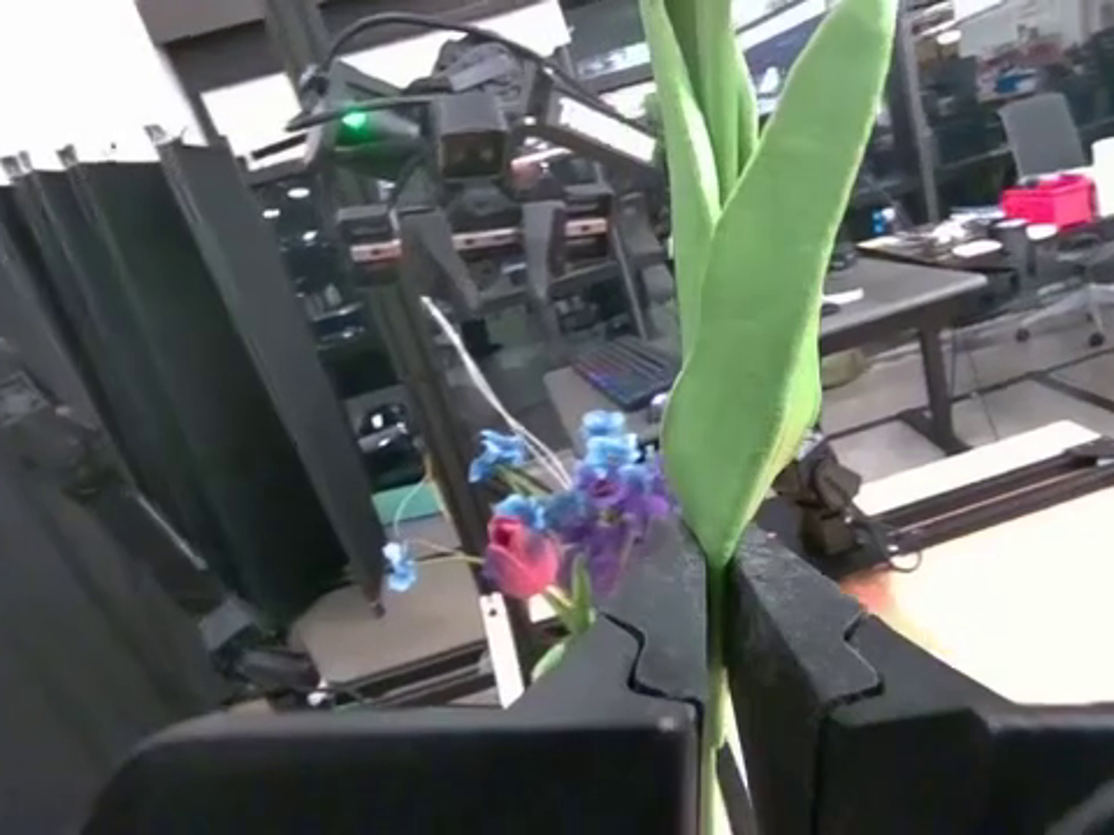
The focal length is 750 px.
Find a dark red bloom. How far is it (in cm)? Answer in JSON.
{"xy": [521, 548], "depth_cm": 40.5}
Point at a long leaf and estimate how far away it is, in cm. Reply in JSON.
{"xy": [746, 395], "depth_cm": 9.4}
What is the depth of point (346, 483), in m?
3.044
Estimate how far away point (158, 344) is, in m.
2.483
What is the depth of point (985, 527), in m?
0.850
